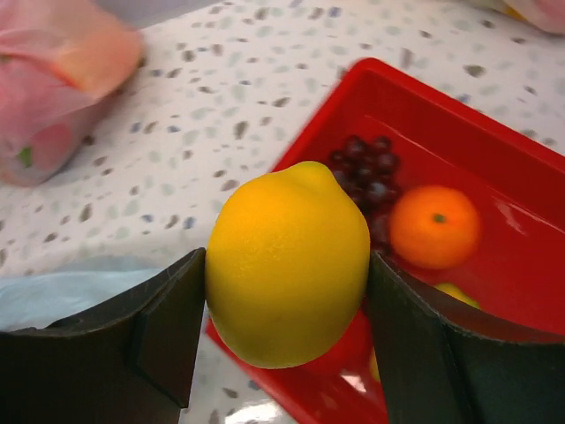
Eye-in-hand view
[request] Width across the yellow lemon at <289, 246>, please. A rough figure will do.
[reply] 6 cm
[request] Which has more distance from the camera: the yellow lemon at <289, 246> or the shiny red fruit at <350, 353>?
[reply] the shiny red fruit
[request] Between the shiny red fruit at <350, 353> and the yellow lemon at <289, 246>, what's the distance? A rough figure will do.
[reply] 20 cm
